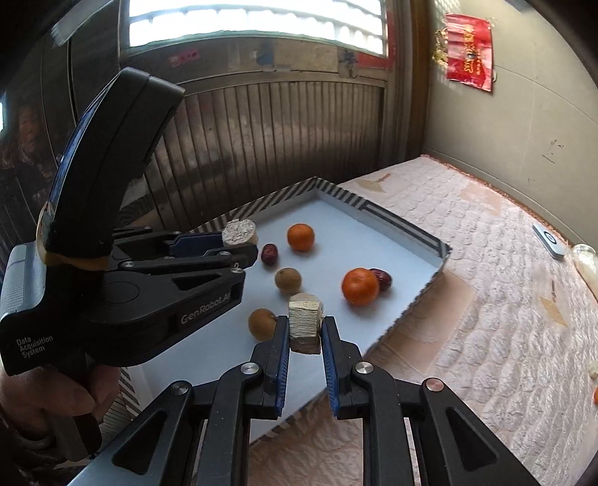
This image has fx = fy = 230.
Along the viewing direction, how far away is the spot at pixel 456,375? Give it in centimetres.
Looks like 15.0cm.
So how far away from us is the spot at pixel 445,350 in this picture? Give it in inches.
Its depth is about 6.7in.
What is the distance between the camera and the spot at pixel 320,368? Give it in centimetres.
It's 17.0cm away.
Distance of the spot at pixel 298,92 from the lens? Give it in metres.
It's 0.357m away.
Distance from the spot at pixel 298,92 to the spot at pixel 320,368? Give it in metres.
I get 0.459m.
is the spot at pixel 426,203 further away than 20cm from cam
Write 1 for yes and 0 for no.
1
